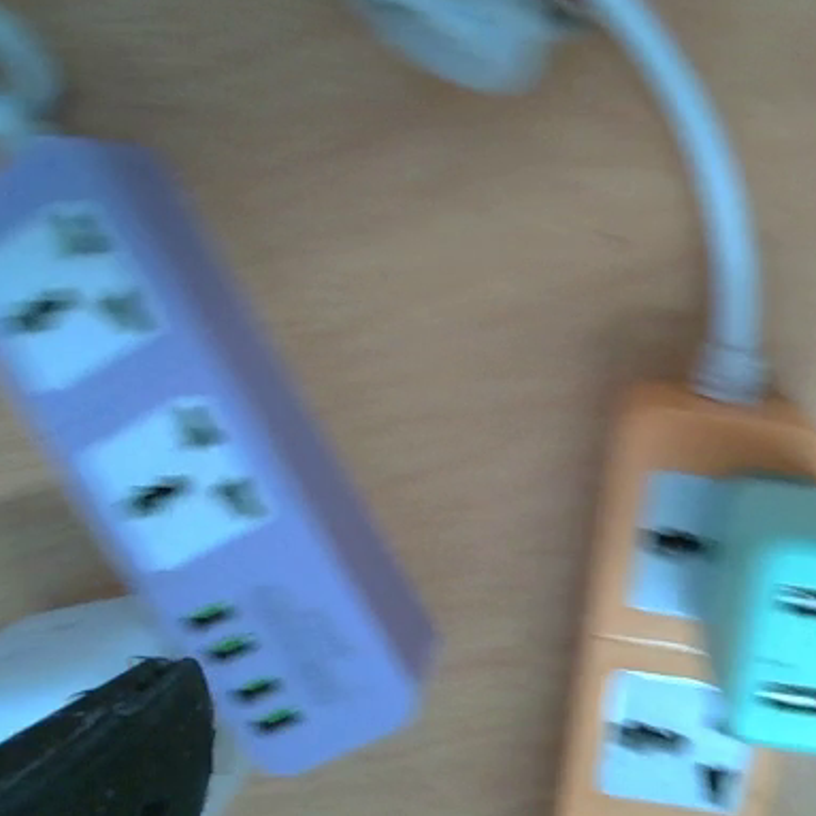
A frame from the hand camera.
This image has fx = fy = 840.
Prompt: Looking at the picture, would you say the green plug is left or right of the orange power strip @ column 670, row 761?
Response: Right.

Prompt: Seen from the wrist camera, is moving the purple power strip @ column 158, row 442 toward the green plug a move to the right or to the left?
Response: Right.

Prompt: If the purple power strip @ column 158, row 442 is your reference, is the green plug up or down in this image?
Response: Down.

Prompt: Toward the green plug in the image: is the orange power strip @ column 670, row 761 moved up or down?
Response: Up.

